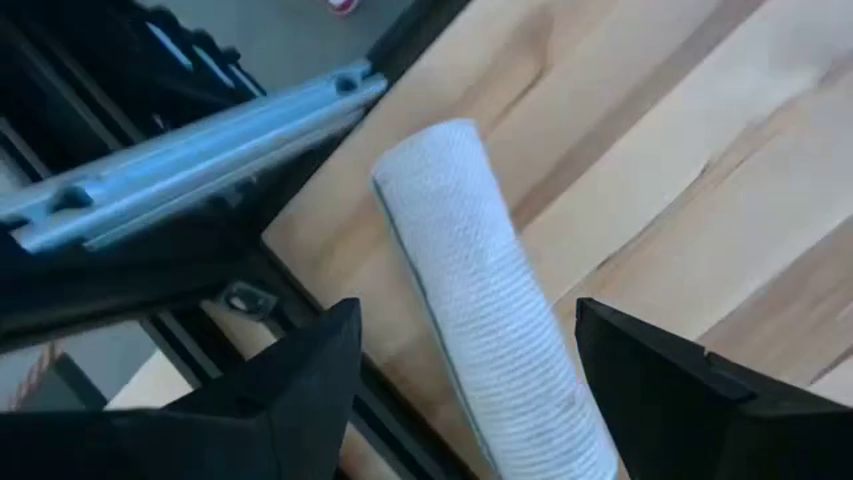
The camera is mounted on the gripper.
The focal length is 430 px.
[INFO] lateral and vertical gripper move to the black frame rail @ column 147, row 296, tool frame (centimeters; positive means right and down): -11.9, 2.0
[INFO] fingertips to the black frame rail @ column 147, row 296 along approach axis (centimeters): 4.8
